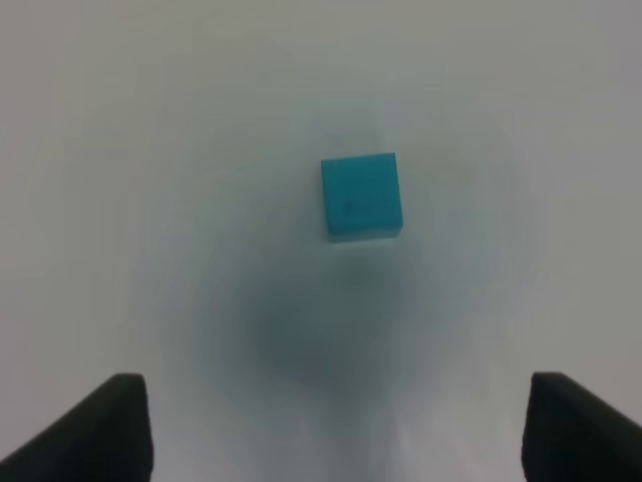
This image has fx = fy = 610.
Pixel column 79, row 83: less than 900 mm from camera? yes
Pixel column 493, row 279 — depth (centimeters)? 34.2 cm
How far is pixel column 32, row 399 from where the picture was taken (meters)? 0.337 m
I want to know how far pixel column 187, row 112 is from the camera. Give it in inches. 14.2 in
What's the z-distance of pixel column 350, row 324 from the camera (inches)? 13.4 in
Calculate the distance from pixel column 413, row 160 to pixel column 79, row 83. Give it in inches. 7.9 in
